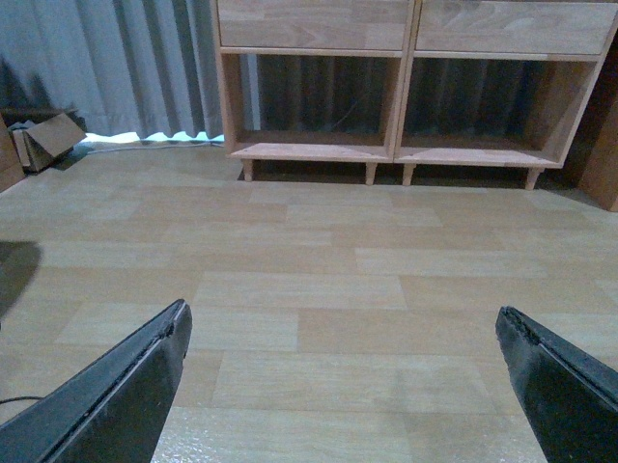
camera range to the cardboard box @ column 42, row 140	151.9 cm
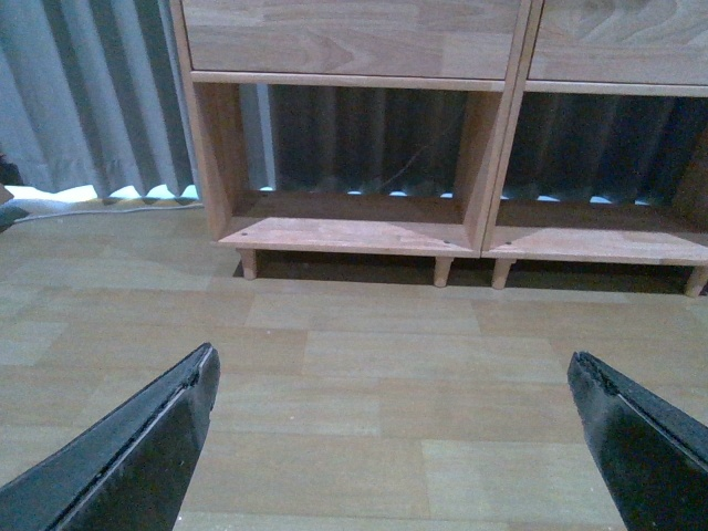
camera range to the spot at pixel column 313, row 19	73.8 cm
